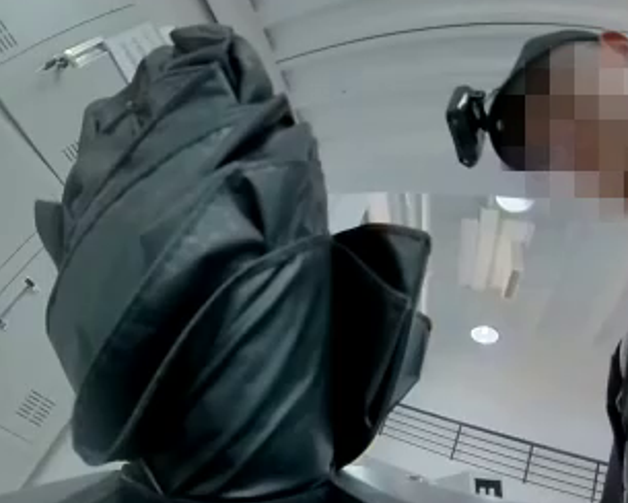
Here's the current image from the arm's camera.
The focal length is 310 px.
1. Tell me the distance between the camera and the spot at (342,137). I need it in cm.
188 centimetres
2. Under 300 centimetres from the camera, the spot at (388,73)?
Yes
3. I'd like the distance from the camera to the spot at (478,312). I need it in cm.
570 centimetres
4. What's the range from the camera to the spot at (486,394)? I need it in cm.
576 centimetres
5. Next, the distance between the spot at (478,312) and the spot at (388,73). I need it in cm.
529 centimetres
